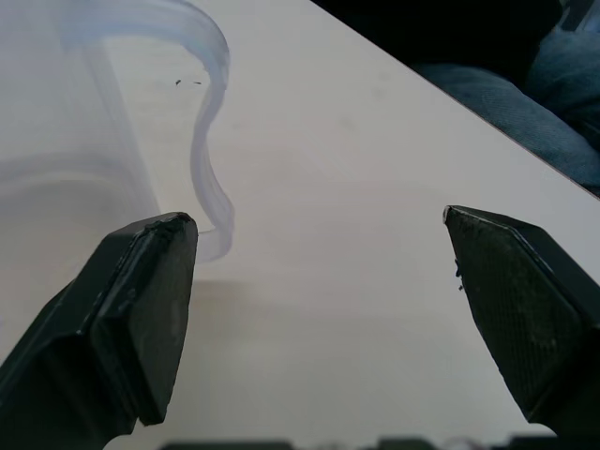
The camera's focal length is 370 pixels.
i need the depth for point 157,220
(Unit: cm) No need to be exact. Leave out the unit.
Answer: 8
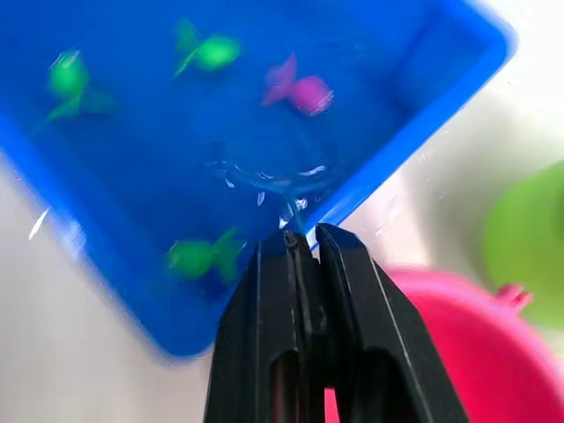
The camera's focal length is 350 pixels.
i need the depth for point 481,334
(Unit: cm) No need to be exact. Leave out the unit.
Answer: 14
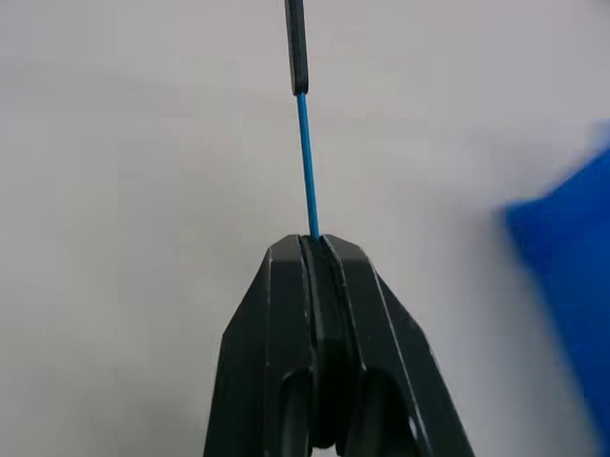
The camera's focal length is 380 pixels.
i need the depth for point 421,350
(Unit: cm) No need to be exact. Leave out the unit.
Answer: 6
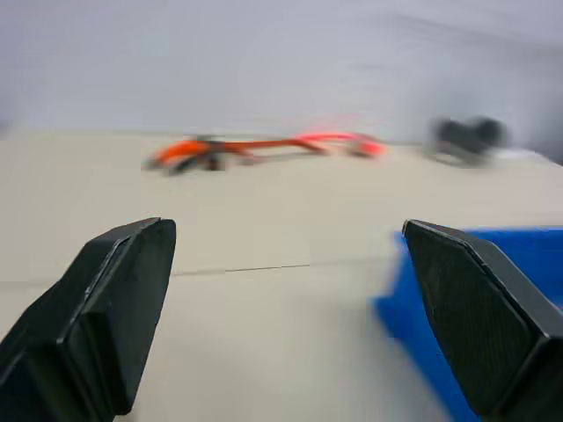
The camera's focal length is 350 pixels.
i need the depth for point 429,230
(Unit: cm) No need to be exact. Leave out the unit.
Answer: 9
